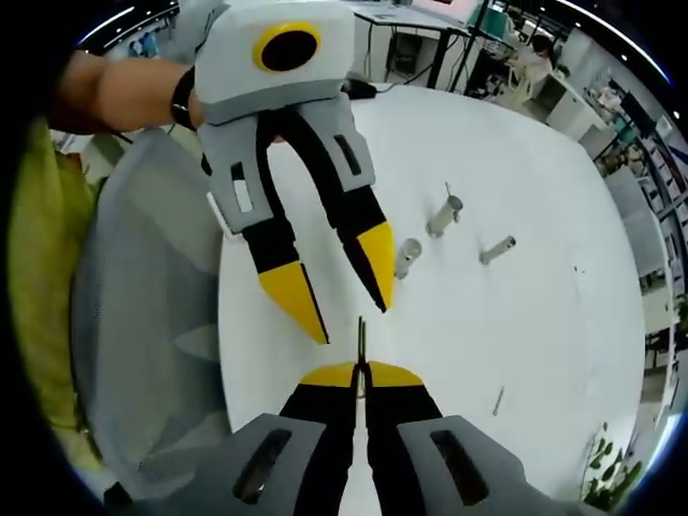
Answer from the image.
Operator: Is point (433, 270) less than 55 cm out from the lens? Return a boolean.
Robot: true
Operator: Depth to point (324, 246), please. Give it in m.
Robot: 0.262 m
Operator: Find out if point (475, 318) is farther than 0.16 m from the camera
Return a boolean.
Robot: true
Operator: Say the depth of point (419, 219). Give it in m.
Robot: 0.284 m
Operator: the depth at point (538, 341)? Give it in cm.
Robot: 23.6 cm
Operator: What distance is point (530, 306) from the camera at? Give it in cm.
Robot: 25.3 cm
